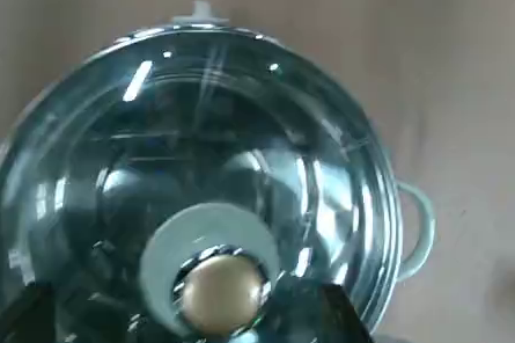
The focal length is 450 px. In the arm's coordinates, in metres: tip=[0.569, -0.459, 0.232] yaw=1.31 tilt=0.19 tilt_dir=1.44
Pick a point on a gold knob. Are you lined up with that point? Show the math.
Gold knob: at (218, 291)
Where the gripper would land: (175, 245)
Offset right in the picture ≈ 0.017 m
Offset up in the picture ≈ -0.017 m
Picture right, in the arm's axes = (cos(yaw), sin(yaw)) = (cos(1.31), sin(1.31)) = (0.258, 0.966)
Picture up, in the arm's axes = (-sin(yaw), cos(yaw)) = (-0.966, 0.258)
Move = offset right × picture right + offset up × picture up = 0.017 × (0.258, 0.966) + (-0.017) × (-0.966, 0.258) = (0.021, 0.012) m
Goal = tip + move = (0.569, -0.459) + (0.021, 0.012) = (0.590, -0.447) m
Length of the move = √(0.021² + 0.012²) = 0.024 m
Lined up (within 0.02 m)? 0.024 ≥ 0.02, so no
